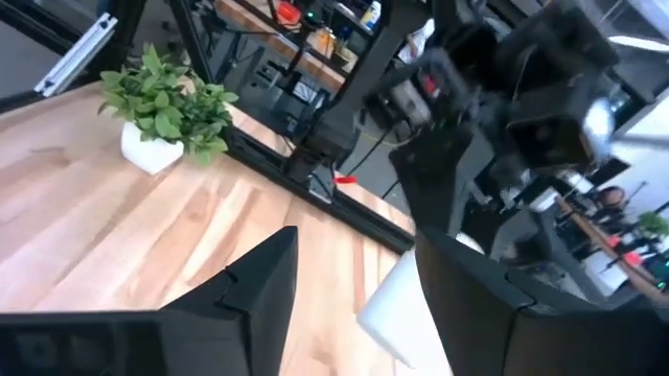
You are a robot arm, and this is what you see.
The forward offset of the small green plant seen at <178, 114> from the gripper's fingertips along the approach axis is 30.1 cm.
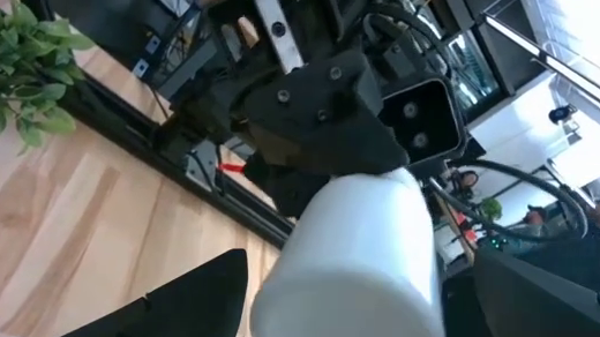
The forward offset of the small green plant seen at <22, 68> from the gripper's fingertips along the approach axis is 21.8 cm.
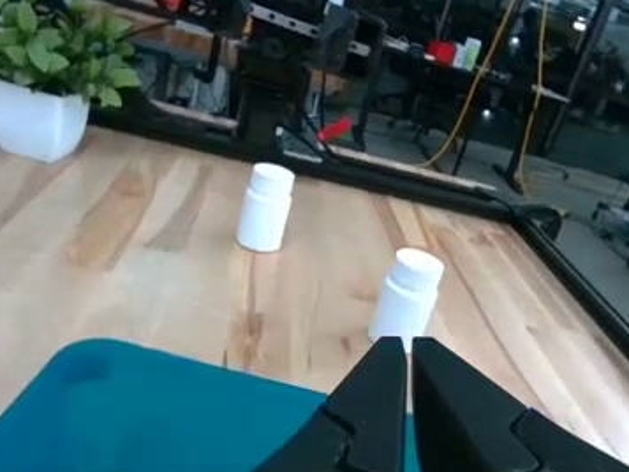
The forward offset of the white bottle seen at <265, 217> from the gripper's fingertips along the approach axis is 38.2 cm.
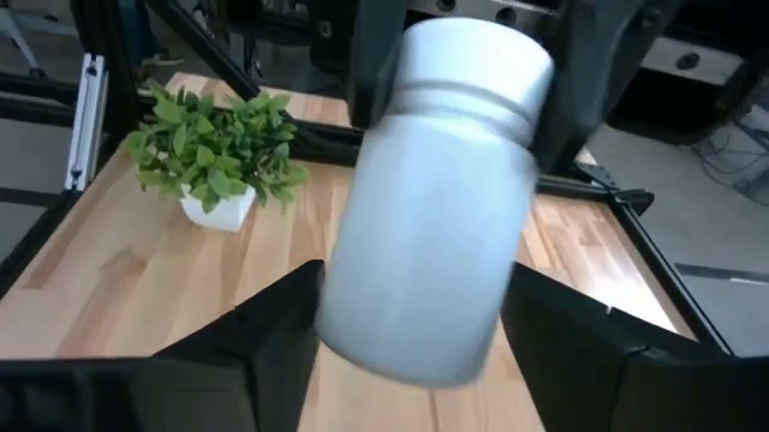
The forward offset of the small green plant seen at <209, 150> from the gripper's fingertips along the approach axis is 21.1 cm.
